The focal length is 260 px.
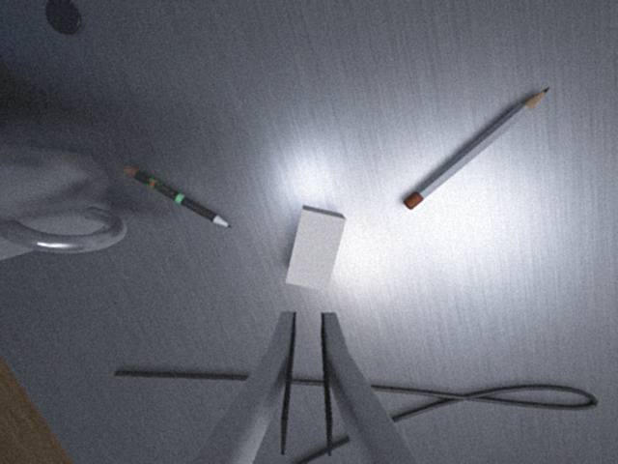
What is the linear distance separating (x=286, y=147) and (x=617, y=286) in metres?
0.30

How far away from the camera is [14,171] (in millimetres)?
140

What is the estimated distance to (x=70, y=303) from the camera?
0.23 meters

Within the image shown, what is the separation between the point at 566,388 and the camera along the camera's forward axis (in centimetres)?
24.4

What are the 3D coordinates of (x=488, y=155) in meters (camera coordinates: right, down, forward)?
(0.136, -0.058, 0.197)

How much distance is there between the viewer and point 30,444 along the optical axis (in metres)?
1.05

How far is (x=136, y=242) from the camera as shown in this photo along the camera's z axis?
0.21 meters

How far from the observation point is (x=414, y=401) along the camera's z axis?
0.25 m

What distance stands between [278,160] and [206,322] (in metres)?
0.15

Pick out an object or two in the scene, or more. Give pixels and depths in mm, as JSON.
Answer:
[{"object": "pen", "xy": [174, 195], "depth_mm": 197}, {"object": "block", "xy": [316, 247], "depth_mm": 189}, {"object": "coin", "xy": [63, 16], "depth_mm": 174}, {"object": "mug", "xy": [54, 201], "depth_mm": 157}, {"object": "pencil", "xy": [472, 151], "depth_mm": 187}]

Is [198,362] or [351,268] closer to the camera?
[351,268]

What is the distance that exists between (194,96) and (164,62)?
1.13 inches

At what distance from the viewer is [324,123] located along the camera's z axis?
7.55 inches

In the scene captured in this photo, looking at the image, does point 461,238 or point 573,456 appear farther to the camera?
point 573,456

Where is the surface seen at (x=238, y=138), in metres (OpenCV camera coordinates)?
(-0.053, -0.070, 0.194)

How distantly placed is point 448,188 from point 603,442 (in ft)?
1.05

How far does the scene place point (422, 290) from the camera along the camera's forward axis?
22.4 cm

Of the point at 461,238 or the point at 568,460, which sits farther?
the point at 568,460
